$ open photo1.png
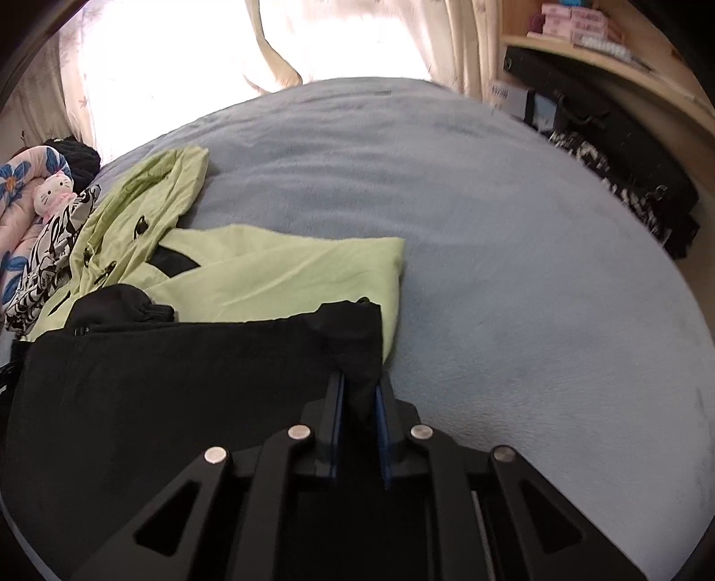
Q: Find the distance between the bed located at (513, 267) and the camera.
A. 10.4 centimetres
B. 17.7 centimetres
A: B. 17.7 centimetres
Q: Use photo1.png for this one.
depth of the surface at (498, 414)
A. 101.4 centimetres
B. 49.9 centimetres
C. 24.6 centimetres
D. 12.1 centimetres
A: D. 12.1 centimetres
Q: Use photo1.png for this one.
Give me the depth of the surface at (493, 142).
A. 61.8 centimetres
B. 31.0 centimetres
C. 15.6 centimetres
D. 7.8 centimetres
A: B. 31.0 centimetres
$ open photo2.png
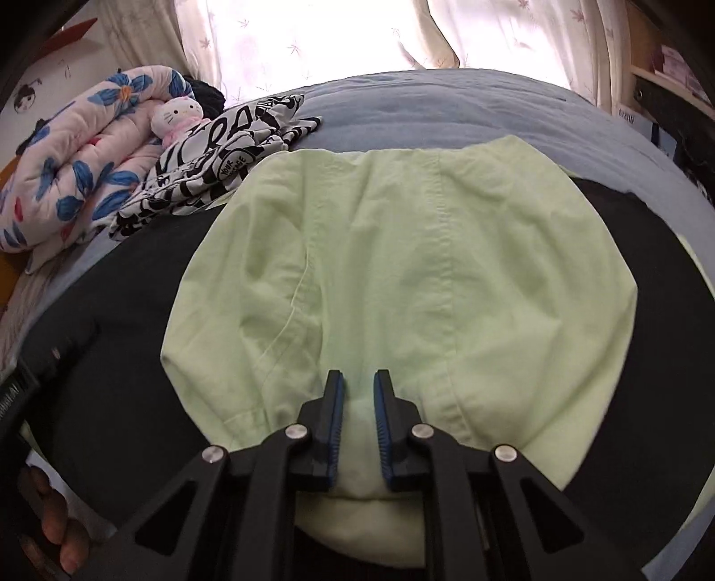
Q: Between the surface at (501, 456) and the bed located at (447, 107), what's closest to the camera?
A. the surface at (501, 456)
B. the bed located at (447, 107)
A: A. the surface at (501, 456)
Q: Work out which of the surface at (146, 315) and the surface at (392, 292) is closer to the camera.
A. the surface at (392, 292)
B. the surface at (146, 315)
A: A. the surface at (392, 292)
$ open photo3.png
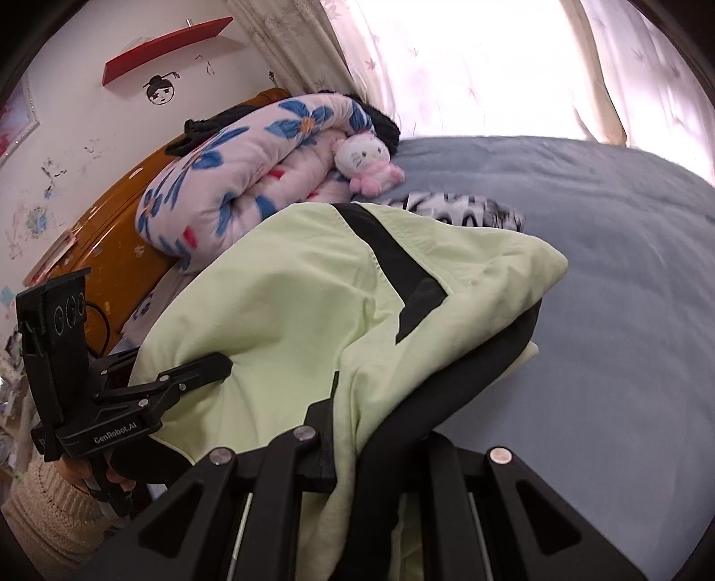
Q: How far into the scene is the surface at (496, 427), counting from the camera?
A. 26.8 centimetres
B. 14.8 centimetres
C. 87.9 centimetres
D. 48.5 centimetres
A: A. 26.8 centimetres
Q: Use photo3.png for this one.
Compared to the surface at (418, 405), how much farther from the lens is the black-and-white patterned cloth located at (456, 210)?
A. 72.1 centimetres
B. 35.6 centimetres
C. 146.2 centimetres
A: B. 35.6 centimetres
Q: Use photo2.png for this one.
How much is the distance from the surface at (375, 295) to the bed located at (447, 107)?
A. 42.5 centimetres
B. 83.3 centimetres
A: A. 42.5 centimetres
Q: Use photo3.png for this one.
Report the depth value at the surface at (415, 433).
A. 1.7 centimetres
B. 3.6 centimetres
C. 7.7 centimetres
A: C. 7.7 centimetres
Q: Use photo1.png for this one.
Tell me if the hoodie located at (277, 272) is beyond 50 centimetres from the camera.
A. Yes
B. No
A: B. No
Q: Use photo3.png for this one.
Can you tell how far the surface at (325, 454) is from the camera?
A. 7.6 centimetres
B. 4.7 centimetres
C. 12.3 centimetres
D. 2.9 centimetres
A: A. 7.6 centimetres
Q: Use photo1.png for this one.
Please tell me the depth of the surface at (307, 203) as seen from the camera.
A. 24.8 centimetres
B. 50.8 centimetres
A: A. 24.8 centimetres
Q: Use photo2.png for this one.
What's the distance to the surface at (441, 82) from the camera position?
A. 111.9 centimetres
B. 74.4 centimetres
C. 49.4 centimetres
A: C. 49.4 centimetres
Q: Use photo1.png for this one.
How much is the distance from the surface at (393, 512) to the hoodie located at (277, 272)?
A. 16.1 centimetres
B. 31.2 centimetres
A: A. 16.1 centimetres
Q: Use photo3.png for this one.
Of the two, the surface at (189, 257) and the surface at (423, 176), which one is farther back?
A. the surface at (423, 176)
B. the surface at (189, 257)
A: A. the surface at (423, 176)
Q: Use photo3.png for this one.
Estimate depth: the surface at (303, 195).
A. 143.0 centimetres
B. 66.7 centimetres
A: B. 66.7 centimetres
